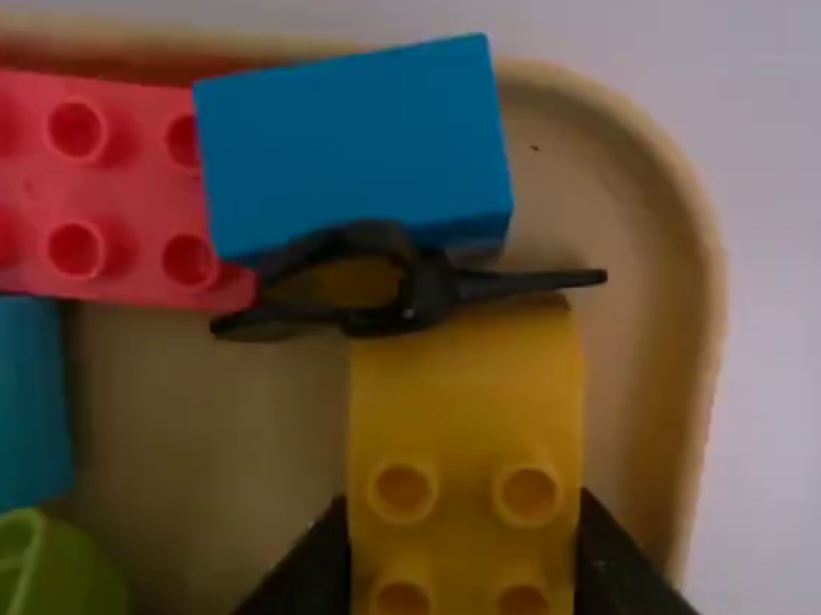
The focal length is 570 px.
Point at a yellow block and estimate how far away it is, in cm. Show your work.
Location: (466, 438)
Opposite edges: (348, 479), (579, 479)
Size in pixels = 579 - 348 = 231 px
Real size ≈ 3.0 cm
Depth = focal length * real size / size in pixels = 570 * 3.0 / 231 = 7.4 cm
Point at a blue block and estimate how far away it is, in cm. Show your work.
Location: (384, 135)
Opposite edges: (204, 180), (501, 138)
Size in pixels = sqrt((501 - 204)^2 + (180 - 138)^2) = 300 px
Real size ≈ 3.4 cm
Depth = focal length * real size / size in pixels = 570 * 3.4 / 300 = 6.5 cm
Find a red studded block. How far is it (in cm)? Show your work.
Location: (92, 200)
Opposite edges: (107, 300), (126, 84)
Size in pixels = sqrt((126 - 107)^2 + (300 - 84)^2) = 217 px
Real size ≈ 3.0 cm
Depth = focal length * real size / size in pixels = 570 * 3.0 / 217 = 7.9 cm
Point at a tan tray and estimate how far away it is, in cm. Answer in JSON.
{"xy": [212, 441], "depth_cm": 9.9}
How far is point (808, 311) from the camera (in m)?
0.097
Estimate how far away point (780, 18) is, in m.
0.090
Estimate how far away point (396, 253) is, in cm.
6.4
